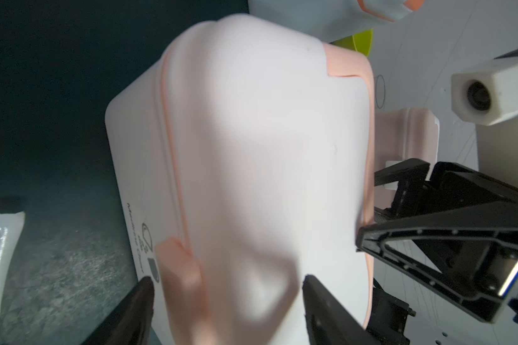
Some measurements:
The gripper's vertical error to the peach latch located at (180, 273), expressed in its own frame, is 1.4 centimeters up.
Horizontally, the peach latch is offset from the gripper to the left.
